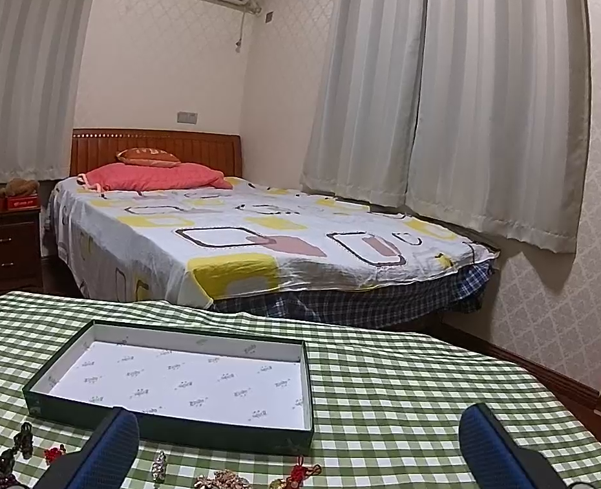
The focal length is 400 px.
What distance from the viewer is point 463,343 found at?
1.802 meters

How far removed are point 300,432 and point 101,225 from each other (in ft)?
3.951

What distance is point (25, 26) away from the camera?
5.937ft

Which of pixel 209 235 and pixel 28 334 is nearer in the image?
pixel 28 334

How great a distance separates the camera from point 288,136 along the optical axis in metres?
2.812

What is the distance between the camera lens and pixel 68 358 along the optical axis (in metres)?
0.459

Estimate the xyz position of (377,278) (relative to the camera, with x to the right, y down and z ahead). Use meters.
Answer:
(0.228, 0.098, 1.154)

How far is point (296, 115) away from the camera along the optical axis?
274.1 centimetres

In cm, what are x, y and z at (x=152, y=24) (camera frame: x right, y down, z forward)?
(-108.5, -170.3, 252.3)

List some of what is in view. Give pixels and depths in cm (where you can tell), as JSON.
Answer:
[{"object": "gold chain", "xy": [225, 484]}, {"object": "dark green tray", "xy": [173, 431], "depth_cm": 35.3}, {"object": "red-gold charm", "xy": [293, 479], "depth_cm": 31.7}]

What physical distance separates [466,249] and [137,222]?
4.194 ft

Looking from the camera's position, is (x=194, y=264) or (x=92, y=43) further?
(x=92, y=43)

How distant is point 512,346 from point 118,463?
75.73 inches

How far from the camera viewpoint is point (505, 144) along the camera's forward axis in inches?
61.36

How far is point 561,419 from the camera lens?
1.484ft

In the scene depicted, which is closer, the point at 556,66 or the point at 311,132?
the point at 556,66

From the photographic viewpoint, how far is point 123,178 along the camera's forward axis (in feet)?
7.118

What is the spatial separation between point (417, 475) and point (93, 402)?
0.379 meters
